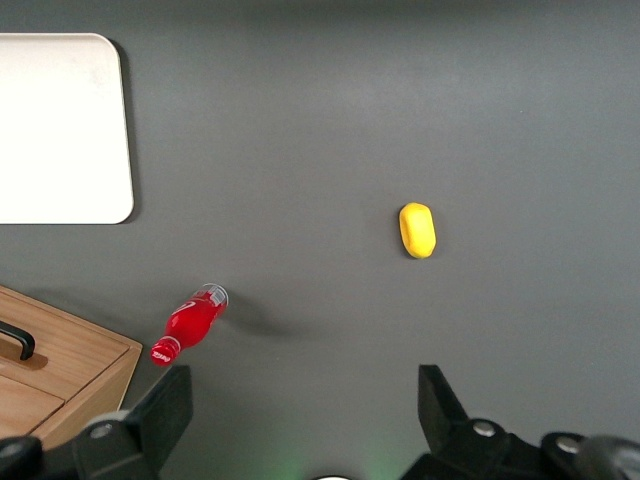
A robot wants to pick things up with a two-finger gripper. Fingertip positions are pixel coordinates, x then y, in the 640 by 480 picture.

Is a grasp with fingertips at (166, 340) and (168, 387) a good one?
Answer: No

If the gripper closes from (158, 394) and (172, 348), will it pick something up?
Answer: No

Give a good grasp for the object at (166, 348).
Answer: [[155, 331], [187, 356]]

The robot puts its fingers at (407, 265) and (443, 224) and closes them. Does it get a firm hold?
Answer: Yes

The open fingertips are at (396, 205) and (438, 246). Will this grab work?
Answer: Yes

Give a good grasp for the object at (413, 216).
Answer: [[393, 233], [436, 224]]

